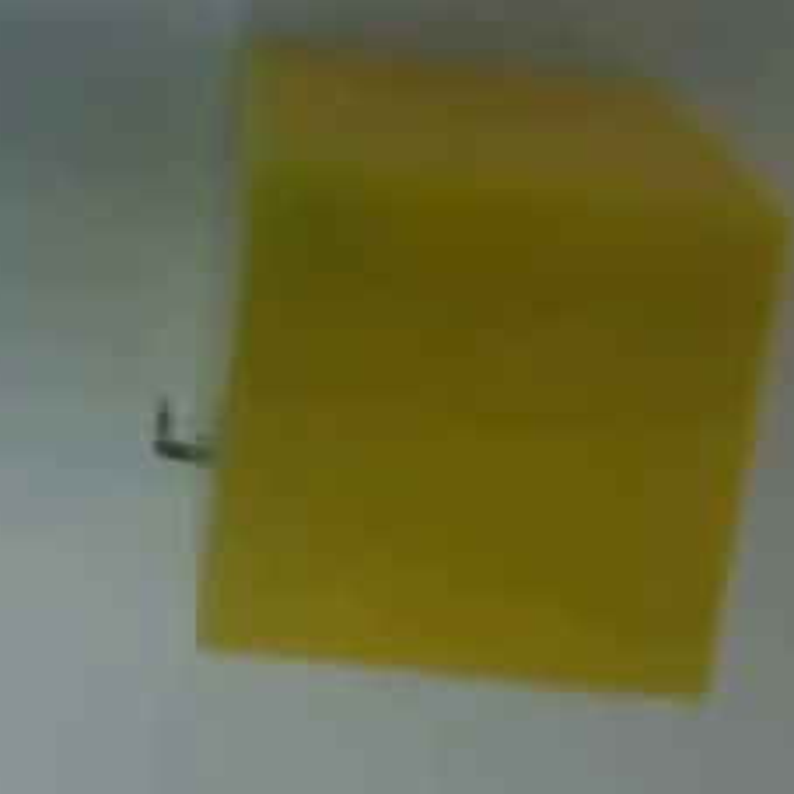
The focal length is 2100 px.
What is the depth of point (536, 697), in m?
0.20
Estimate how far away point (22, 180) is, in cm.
19.0
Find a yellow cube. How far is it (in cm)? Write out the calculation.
Location: (477, 362)
Edge pixels: (233, 345), (762, 399)
Size in the image = sqrt((762 - 233)^2 + (399 - 345)^2) = 532 px
Actual size ≈ 3.8 cm
Distance = focal length * actual size / size in the image = 2100 * 3.8 / 532 = 15.0 cm
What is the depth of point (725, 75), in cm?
18.7
